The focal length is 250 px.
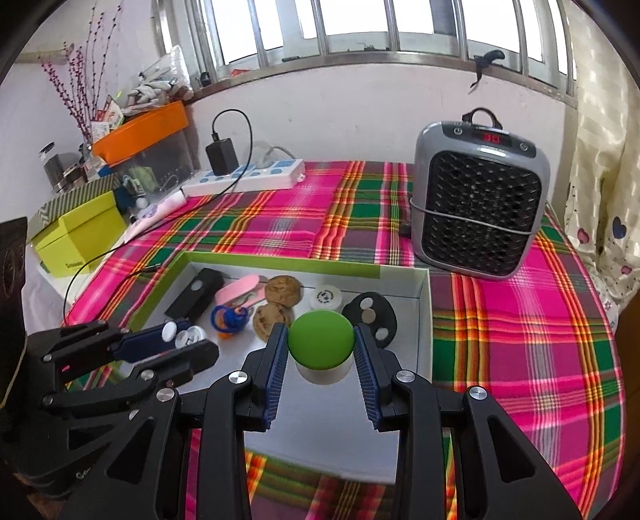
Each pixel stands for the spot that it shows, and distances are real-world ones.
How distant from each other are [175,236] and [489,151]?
15.66 inches

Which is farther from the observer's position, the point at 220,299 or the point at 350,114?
the point at 350,114

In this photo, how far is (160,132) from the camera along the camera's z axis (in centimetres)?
40.0

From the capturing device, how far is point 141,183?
0.441m

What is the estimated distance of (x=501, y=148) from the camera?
119 millimetres

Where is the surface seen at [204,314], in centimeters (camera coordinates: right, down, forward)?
(-10.8, 4.3, 21.2)

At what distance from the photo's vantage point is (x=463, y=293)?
0.188m

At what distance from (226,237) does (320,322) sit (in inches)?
9.02

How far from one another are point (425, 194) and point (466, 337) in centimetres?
11.5

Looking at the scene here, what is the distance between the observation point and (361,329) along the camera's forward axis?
0.362ft

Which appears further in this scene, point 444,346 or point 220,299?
point 220,299

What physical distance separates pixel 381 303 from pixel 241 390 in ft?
0.386

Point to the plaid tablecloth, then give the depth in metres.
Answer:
(520,332), 0.149 metres

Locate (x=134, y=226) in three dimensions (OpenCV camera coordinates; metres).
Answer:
(-0.346, -0.079, 0.365)

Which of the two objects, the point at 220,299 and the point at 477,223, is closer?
the point at 477,223

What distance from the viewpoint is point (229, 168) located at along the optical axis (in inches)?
16.13

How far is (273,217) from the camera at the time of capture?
0.321m

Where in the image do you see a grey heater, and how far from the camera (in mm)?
(478, 209), 152 mm

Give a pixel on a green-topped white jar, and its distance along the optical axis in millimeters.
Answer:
[321,344], 112 millimeters

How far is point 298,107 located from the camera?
1.420 feet
